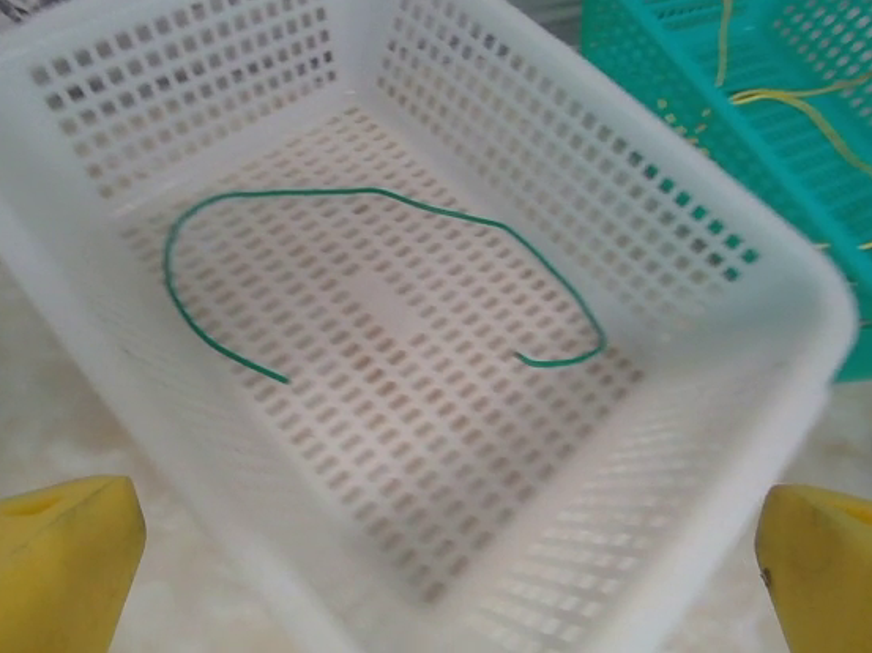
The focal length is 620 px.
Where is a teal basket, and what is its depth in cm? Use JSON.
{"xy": [836, 0], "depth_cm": 47.9}
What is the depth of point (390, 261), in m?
0.359
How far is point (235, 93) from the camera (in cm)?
36.0
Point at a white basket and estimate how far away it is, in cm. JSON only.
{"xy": [436, 497], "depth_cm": 29.8}
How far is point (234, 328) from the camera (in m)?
0.323
